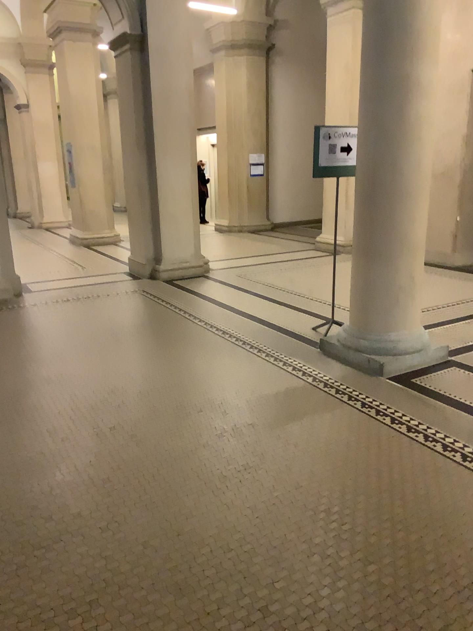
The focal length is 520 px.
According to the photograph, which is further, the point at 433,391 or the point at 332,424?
the point at 433,391

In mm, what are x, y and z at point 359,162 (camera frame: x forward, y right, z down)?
(3867, 918, -1078)

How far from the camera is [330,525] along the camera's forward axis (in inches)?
89.9

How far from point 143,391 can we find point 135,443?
700 mm

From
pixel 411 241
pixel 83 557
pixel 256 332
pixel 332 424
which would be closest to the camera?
pixel 83 557

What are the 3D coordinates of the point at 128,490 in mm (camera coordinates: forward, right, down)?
(2551, -523, 887)

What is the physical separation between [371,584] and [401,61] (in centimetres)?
317

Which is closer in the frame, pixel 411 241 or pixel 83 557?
pixel 83 557

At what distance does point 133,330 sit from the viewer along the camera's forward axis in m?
4.85

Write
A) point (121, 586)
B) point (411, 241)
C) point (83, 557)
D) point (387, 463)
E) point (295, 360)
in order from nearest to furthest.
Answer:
1. point (121, 586)
2. point (83, 557)
3. point (387, 463)
4. point (411, 241)
5. point (295, 360)

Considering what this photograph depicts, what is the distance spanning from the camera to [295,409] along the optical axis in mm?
3375

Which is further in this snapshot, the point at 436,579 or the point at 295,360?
the point at 295,360

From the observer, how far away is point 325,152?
4309 millimetres

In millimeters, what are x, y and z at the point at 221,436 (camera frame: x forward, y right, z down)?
(3059, -80, 746)

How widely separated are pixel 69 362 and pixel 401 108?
3.12 m

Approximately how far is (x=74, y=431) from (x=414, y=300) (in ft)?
8.52

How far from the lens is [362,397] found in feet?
11.5

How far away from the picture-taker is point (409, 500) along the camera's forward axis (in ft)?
7.97

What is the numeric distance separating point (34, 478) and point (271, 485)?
120cm

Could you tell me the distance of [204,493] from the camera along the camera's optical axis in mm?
2527

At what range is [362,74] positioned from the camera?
3686mm

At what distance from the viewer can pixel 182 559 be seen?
2096 mm

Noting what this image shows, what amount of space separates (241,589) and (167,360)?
241cm
